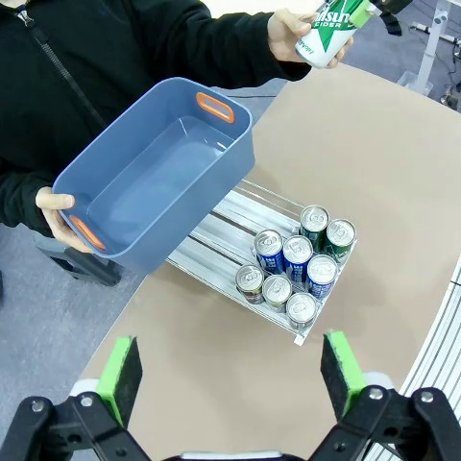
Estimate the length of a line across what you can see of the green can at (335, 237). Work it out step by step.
Actual span: about 5.1 cm
Edges: (326, 233), (352, 246)
Span in the image = sqrt((352 - 326)^2 + (246 - 233)^2) = 29 px
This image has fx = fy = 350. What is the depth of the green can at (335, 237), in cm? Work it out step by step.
Depth = focal length * actual span / span in the image = 350 * 5.1 / 29 = 61.6 cm
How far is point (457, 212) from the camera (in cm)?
69.1
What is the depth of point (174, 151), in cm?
57.8
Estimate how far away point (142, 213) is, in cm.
53.7
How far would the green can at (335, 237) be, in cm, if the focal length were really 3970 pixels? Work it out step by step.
Depth = focal length * actual span / span in the image = 3970 * 5.1 / 29 = 698.2 cm
